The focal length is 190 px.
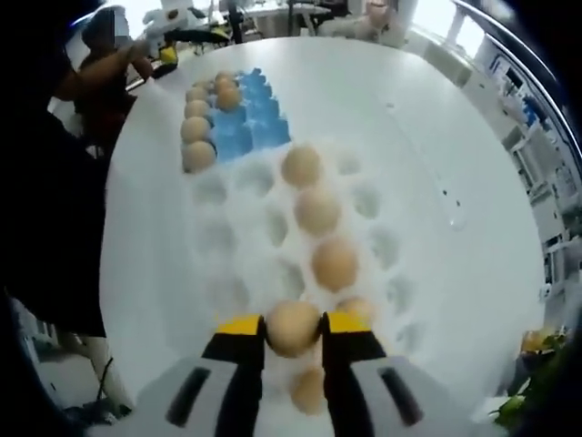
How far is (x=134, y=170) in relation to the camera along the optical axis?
0.758 ft

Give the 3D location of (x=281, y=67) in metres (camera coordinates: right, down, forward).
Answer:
(-0.028, -0.358, 0.329)

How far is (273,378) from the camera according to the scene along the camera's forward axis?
0.141 m

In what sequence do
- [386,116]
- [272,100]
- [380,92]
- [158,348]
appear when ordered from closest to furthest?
[158,348]
[272,100]
[386,116]
[380,92]

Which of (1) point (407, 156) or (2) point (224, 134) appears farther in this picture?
(1) point (407, 156)

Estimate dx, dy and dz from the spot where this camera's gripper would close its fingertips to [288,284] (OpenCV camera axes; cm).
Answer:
(-1.6, -0.2, 3.6)

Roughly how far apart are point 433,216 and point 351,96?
26.2 cm

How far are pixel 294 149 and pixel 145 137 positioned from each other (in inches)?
12.28

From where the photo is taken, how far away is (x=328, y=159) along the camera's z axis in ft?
0.672

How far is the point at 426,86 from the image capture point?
359 millimetres

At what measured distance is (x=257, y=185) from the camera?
194 millimetres

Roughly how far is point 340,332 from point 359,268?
0.301 ft

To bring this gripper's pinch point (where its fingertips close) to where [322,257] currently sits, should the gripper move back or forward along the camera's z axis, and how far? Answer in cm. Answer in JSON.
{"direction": "forward", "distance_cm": 3.5}

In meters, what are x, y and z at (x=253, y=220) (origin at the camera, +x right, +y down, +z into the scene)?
(-0.039, -0.004, 0.183)

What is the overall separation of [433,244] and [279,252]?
8.06 inches

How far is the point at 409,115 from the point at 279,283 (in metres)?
0.395

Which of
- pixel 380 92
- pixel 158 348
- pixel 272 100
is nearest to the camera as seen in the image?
pixel 158 348

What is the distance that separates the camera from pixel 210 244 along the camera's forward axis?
7.09 inches

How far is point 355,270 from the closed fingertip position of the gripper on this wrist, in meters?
0.054

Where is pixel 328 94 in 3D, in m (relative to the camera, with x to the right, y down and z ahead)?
(0.066, -0.243, 0.293)

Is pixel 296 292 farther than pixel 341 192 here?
No

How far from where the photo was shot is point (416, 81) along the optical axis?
1.188ft

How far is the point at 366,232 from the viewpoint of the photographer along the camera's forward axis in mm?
178

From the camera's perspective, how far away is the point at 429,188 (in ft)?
0.770

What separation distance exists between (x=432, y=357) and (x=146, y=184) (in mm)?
476

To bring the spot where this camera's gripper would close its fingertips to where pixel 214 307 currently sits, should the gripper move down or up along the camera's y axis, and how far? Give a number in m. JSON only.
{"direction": "down", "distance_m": 0.028}
